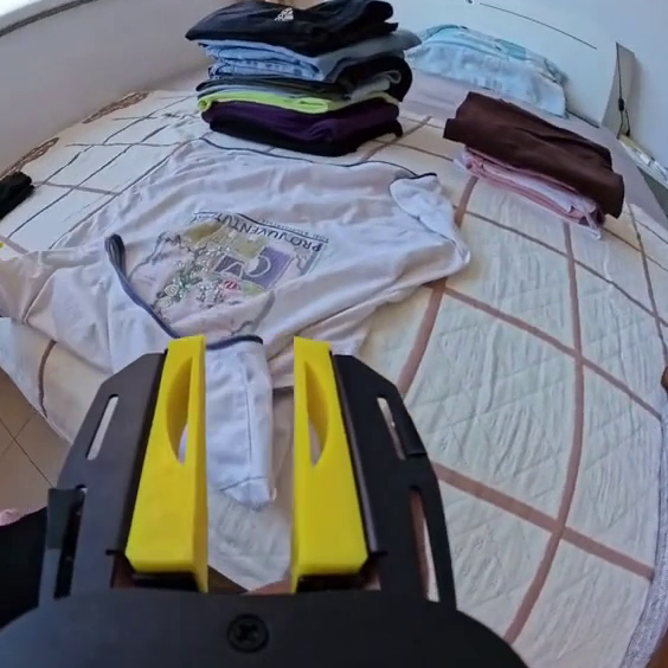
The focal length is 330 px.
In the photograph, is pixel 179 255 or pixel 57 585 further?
pixel 179 255

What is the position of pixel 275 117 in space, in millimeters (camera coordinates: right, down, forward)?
(-90, -419, 570)

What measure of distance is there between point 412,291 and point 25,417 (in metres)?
1.219

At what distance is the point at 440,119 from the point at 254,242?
68.0 centimetres

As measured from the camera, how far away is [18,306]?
1.012 ft

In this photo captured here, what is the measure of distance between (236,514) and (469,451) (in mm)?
194

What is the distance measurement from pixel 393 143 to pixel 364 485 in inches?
27.30

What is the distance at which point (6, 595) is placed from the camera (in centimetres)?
13.9

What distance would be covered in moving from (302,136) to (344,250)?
0.331m

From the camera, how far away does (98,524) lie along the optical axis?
0.049 metres

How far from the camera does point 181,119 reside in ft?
2.349

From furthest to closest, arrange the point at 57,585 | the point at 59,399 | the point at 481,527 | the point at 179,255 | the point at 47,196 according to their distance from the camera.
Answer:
the point at 47,196, the point at 179,255, the point at 59,399, the point at 481,527, the point at 57,585

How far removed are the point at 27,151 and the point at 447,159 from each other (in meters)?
1.292

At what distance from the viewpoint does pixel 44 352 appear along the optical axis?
293mm

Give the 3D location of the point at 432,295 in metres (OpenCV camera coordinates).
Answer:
(0.107, -0.043, 0.359)

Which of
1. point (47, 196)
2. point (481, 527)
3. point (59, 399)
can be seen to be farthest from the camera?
point (47, 196)

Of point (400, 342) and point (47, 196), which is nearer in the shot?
point (400, 342)

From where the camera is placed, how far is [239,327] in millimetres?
309

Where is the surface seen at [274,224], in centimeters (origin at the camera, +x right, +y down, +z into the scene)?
(-7.2, -14.3, 41.7)

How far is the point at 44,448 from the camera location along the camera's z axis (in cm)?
71.1

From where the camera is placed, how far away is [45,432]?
743 mm

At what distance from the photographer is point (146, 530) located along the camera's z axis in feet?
0.168
